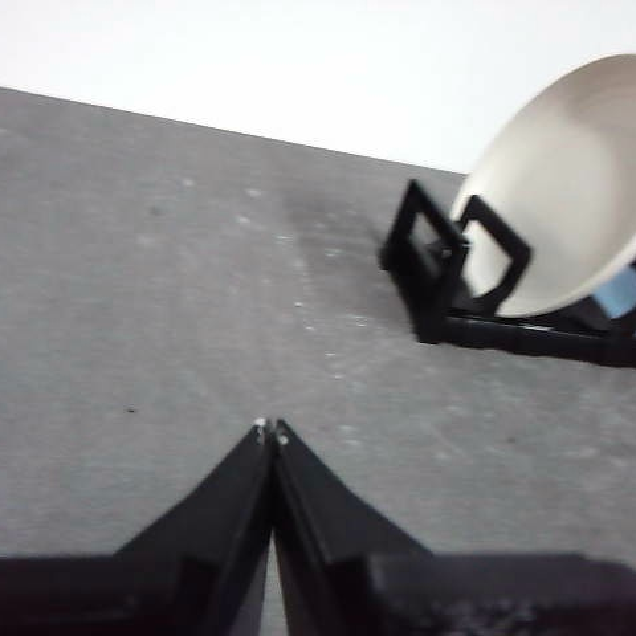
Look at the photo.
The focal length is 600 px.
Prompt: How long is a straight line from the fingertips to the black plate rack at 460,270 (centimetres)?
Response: 31.2

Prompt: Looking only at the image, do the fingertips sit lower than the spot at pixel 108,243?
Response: yes

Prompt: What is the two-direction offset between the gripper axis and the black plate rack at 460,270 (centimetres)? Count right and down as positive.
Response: [12.9, 4.1]

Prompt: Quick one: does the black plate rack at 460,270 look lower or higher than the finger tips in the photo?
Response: higher

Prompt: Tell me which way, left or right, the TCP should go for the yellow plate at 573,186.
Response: right

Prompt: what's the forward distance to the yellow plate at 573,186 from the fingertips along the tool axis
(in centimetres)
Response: 34.9

